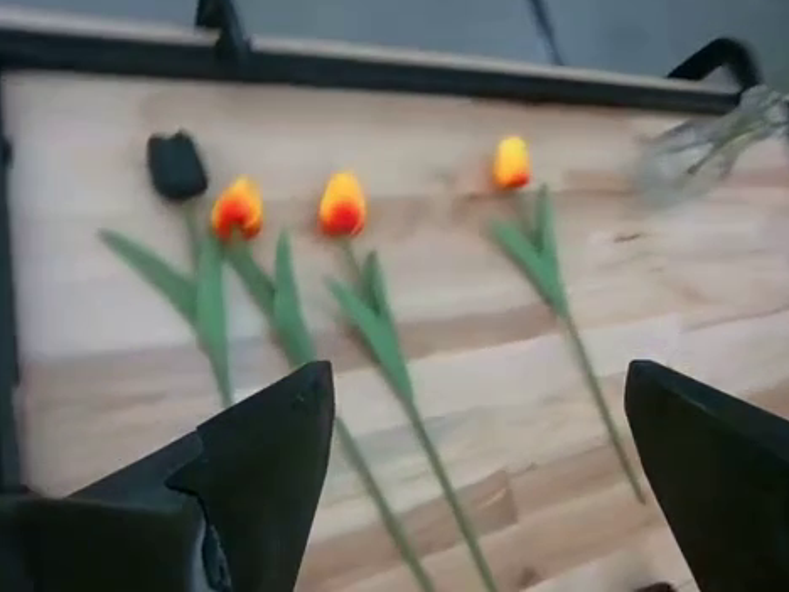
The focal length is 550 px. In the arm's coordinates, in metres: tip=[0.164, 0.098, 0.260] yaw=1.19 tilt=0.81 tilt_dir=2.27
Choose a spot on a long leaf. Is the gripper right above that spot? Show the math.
Long leaf: pixel (167, 280)
Going straight down, the gripper lands at: (257, 456)
Error right in the picture ≈ -0.066 m
Error up in the picture ≈ 0.105 m
Picture right, in the arm's axes = (cos(yaw), sin(yaw)) = (cos(1.19), sin(1.19)) = (0.372, 0.928)
Picture up, in the arm's axes = (-sin(yaw), cos(yaw)) = (-0.928, 0.372)
Move = error right × picture right + error up × picture up = -0.066 × (0.372, 0.928) + 0.105 × (-0.928, 0.372) = (-0.122, -0.022) m
New position = tip + move = (0.164, 0.098) + (-0.122, -0.022) = (0.042, 0.076) m
Length of the move = √((-0.122)² + (-0.022)²) = 0.124 m
Lined up (within 0.02 m)? 0.124 ≥ 0.02, so no
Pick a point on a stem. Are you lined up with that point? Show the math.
Stem: pixel (565, 316)
Going straight down, the gripper lands at: (257, 456)
Error right in the picture ≈ 0.245 m
Error up in the picture ≈ 0.121 m
Picture right, in the arm's axes = (cos(yaw), sin(yaw)) = (cos(1.19), sin(1.19)) = (0.372, 0.928)
Picture up, in the arm's axes = (-sin(yaw), cos(yaw)) = (-0.928, 0.372)
Move = error right × picture right + error up × picture up = 0.245 × (0.372, 0.928) + 0.121 × (-0.928, 0.372) = (-0.021, 0.272) m
New position = tip + move = (0.164, 0.098) + (-0.021, 0.272) = (0.143, 0.370) m
Length of the move = √((-0.021)² + 0.272²) = 0.273 m
Lined up (within 0.02 m)? 0.273 ≥ 0.02, so no
